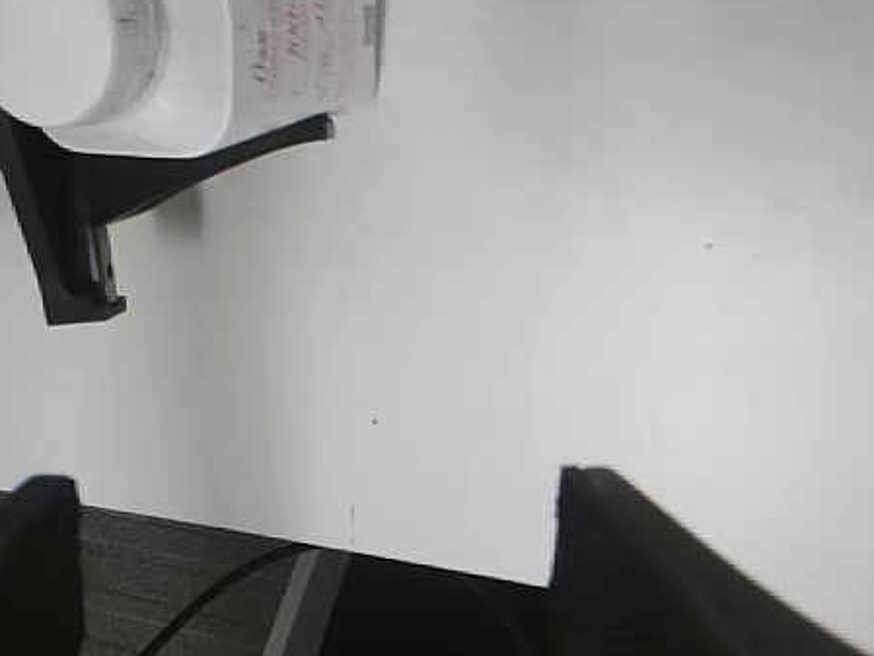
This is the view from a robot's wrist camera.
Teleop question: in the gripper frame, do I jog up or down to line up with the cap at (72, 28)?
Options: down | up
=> up
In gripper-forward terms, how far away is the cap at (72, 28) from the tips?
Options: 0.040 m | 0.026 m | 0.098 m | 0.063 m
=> 0.098 m
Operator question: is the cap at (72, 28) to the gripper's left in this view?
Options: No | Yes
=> Yes
